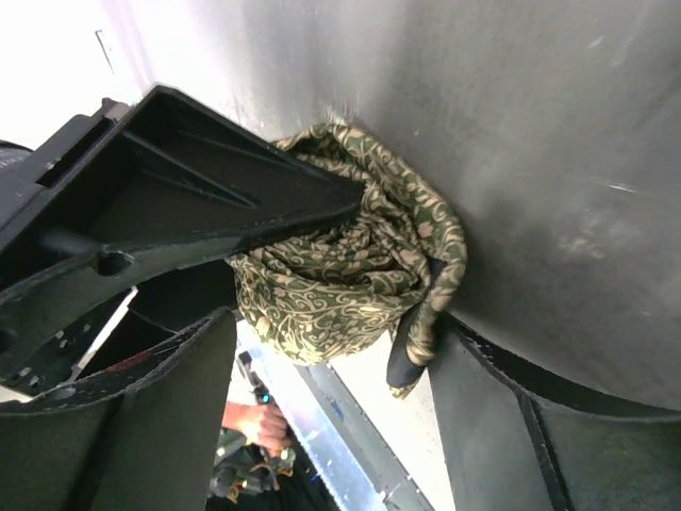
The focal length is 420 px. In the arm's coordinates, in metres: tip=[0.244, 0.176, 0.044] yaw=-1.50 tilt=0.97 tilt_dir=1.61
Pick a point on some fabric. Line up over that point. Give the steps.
Fabric: pixel (320, 295)
Going straight down, the gripper lands at: (330, 315)
Error right in the picture ≈ 0.004 m
Error up in the picture ≈ 0.021 m
Picture right, in the arm's axes = (cos(yaw), sin(yaw)) = (cos(-1.50), sin(-1.50)) = (0.071, -0.997)
Picture up, in the arm's axes = (-sin(yaw), cos(yaw)) = (0.997, 0.071)
Move = error right * picture right + error up * picture up = 0.004 * (0.071, -0.997) + 0.021 * (0.997, 0.071) = (0.021, -0.002) m
Goal = tip + move = (0.244, 0.176) + (0.021, -0.002) = (0.265, 0.174) m
Distance to move = sqrt(0.021^2 + (-0.002)^2) = 0.021 m
Already lined up (within 0.02 m)? 0.021 >= 0.02, so no
